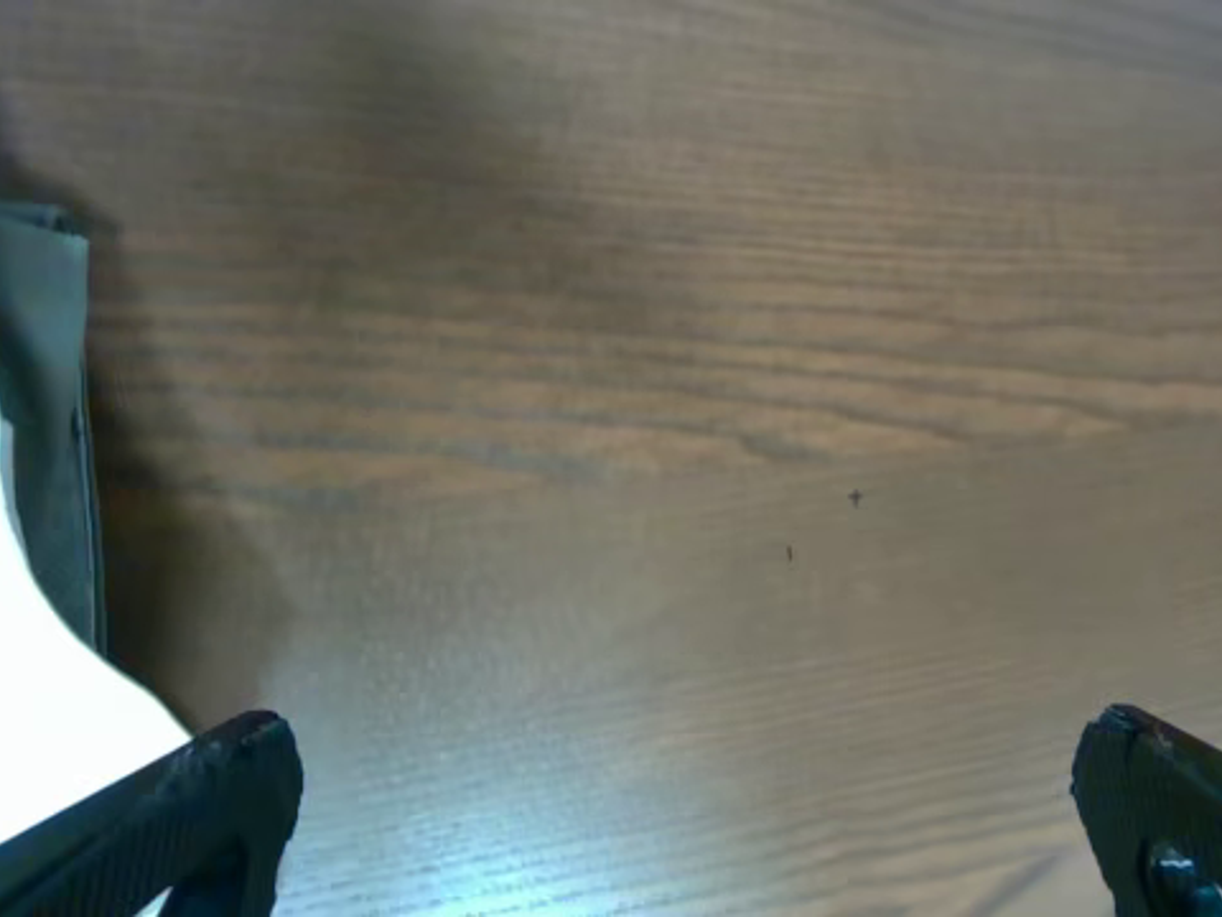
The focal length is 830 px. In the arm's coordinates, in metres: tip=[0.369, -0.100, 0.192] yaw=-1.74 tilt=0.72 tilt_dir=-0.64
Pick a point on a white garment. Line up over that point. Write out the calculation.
White garment: at (14, 724)
Spot straight below the gripper: (463, 649)
Offset right in the picture ≈ -0.098 m
Offset up in the picture ≈ -0.010 m
Picture right, in the arm's axes = (cos(yaw), sin(yaw)) = (cos(-1.74), sin(-1.74)) = (-0.168, -0.986)
Picture up, in the arm's axes = (-sin(yaw), cos(yaw)) = (0.986, -0.168)
Move = offset right · picture right + offset up · picture up = -0.098 · (-0.168, -0.986) + (-0.010) · (0.986, -0.168) = (0.007, 0.098) m
Target = tip + move = (0.369, -0.100) + (0.007, 0.098) = (0.376, -0.002) m
Length of the move = √(0.007² + 0.098²) = 0.098 m
Lined up before moving (within 0.02 m)? 0.098 ≥ 0.02, so no
